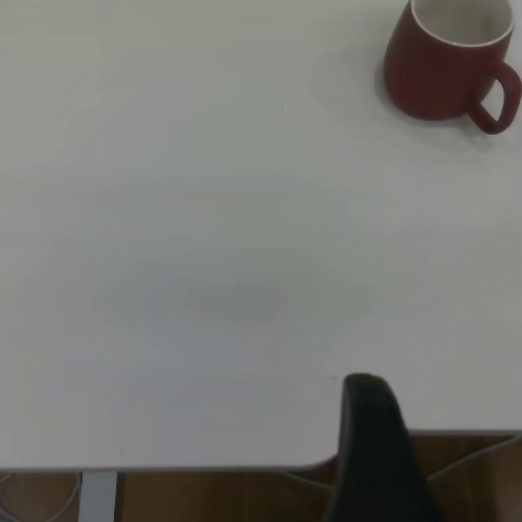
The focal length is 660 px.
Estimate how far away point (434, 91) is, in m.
0.542
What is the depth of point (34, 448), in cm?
45.5
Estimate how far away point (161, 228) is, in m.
0.526
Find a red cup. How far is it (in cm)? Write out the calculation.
Position in the image: (448, 44)
Edges: (384, 67), (510, 67)
Apparent size = 510 − 384 = 126 px
Physical size ≈ 10.1 cm
Depth = focal length × physical size ÷ apparent size = 660 × 10.1 ÷ 126 = 52.9 cm
